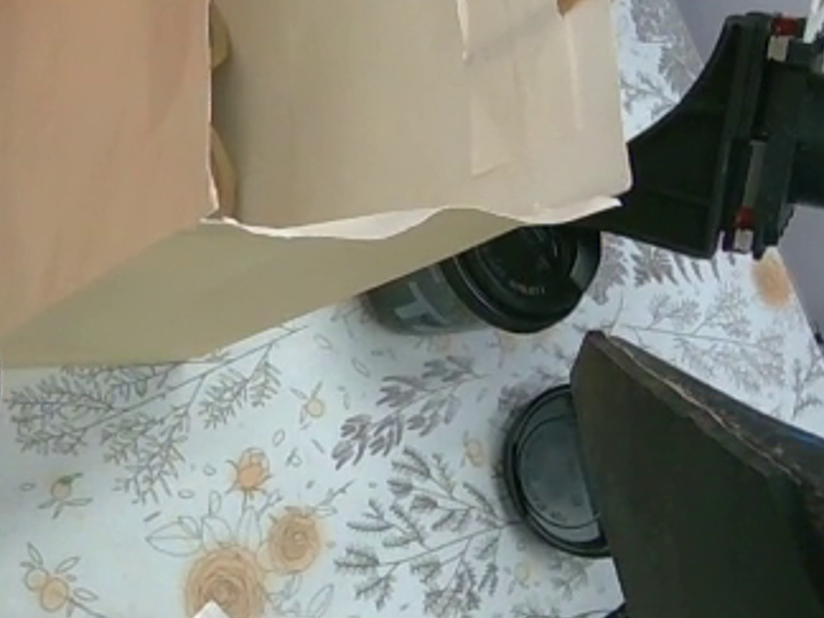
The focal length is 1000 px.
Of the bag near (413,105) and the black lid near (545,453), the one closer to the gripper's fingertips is the bag.
